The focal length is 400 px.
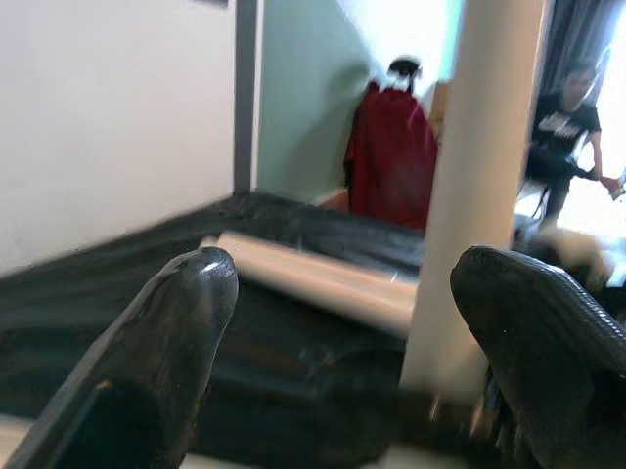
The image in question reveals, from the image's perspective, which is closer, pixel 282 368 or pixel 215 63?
pixel 282 368

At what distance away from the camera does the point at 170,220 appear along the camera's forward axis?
758 mm

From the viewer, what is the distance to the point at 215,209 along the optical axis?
806 mm

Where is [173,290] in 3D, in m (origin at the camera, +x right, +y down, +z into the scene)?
(-0.026, 0.010, 0.071)

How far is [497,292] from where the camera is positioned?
8.3cm

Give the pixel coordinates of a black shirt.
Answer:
[568,128]

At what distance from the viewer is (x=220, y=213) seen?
0.79m

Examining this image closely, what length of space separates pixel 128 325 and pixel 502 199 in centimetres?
15.9

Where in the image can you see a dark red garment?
(391, 157)

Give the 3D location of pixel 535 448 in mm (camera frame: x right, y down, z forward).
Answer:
(39, 38, 71)

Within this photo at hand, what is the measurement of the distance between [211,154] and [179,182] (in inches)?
3.89

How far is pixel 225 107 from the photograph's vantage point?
871 millimetres

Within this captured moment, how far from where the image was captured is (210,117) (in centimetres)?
84.2

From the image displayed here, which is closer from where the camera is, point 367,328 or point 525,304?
point 525,304

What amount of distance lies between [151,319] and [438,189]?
15.0cm

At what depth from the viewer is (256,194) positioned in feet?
2.88

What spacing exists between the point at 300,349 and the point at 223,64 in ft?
2.24

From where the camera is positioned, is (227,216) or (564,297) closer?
(564,297)

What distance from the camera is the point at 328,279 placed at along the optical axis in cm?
44.7
